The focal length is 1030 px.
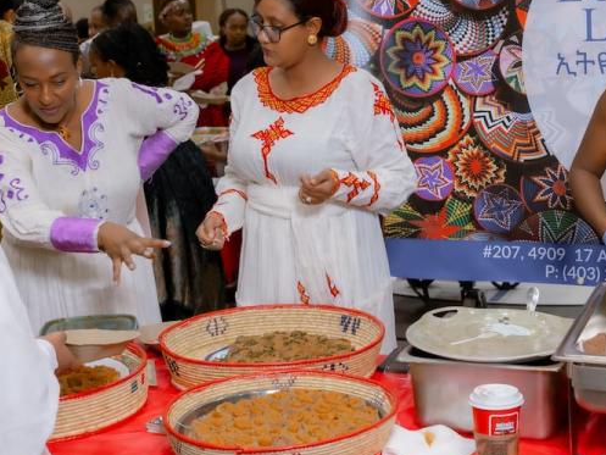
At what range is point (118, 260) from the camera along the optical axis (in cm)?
204

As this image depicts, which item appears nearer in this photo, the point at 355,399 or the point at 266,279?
the point at 355,399

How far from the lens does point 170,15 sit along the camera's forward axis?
682cm

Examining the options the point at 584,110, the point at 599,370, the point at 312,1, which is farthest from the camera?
the point at 584,110

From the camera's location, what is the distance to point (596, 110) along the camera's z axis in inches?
92.8

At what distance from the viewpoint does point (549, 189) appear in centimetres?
336

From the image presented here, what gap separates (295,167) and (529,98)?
120 centimetres

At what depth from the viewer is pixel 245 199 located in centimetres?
254

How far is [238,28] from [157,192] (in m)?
2.57

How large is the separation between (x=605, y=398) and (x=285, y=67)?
1.24m

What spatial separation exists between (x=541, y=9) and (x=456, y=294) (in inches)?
77.0

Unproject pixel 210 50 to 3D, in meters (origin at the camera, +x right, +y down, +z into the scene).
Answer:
(-0.54, -1.04, 6.03)

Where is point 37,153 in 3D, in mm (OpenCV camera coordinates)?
(-577, -163, 2276)

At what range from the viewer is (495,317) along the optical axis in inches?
69.2

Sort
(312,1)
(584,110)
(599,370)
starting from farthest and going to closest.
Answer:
(584,110) → (312,1) → (599,370)

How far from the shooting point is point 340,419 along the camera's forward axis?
158 centimetres

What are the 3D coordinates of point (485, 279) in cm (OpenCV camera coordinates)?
(62, 18, 348)

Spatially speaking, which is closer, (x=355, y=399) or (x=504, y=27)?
(x=355, y=399)

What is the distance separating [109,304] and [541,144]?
1.61 m

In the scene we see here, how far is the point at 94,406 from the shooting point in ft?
5.69

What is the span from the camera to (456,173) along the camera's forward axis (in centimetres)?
348

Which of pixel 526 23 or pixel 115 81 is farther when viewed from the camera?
pixel 526 23

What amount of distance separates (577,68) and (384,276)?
1.11 meters
